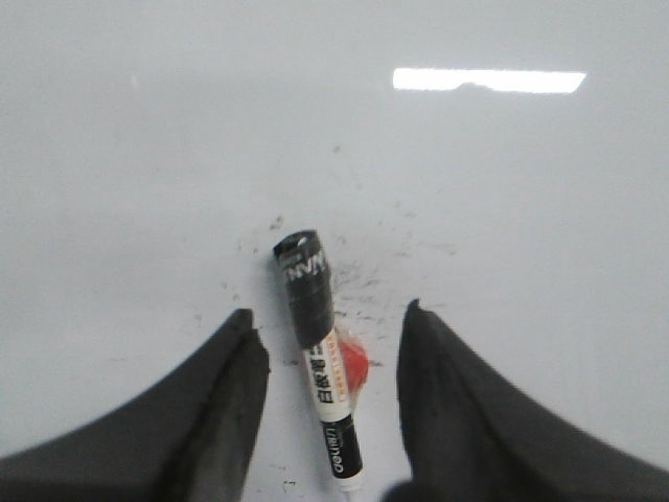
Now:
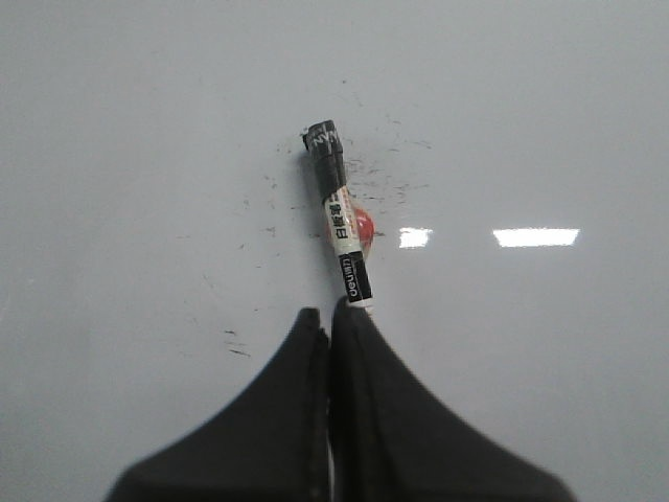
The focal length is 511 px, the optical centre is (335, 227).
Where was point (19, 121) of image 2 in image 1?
out of view
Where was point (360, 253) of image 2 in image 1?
[348, 418]
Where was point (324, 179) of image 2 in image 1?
[304, 325]
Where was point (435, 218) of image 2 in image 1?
hidden
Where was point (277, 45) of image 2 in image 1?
[234, 89]
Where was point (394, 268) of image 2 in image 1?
[392, 403]
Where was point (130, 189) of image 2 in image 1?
[31, 294]
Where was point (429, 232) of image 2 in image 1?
hidden
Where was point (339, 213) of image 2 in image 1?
[322, 371]
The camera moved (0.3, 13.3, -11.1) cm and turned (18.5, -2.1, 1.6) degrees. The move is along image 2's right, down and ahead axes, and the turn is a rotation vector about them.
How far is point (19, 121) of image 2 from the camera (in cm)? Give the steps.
Same point in image 1: out of view, so can't triangulate
Depth ≈ 33.6 cm
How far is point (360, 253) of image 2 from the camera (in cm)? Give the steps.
Same point in image 1: (348, 418)
Lens distortion: small
Without the rotation = (348, 418) rotated by (-18.5, 2.1, -1.6) degrees = (381, 641)
Parallax in y = 641 - 253 = 388 px
Pixels from centre = 641 - 227 = 414 px
Depth = (focal length * move down - pixels from centre * move ahead) / parallax = (511 * 13.3 - 414 * (-11.1)) / 388 = (6796.3 - (-4595.4)) / 388 = 11391.7 / 388 = 29.4 cm
